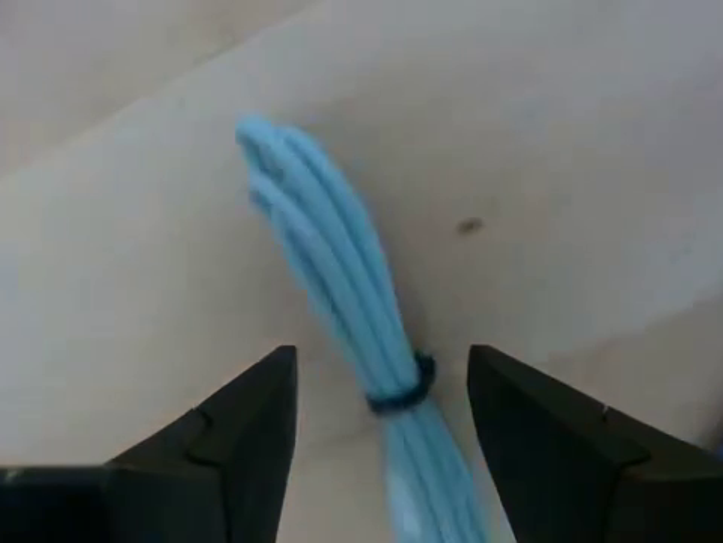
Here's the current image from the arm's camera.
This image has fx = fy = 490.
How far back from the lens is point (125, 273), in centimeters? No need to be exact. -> Approximately 11 cm.
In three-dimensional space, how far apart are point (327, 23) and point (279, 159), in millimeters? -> ~29 mm
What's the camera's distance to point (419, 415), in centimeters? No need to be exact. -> Point (419, 415) sits about 11 cm away.
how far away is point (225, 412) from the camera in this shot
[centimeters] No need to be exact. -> I'd estimate 7 cm.
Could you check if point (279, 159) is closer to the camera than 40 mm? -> no
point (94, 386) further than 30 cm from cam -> no
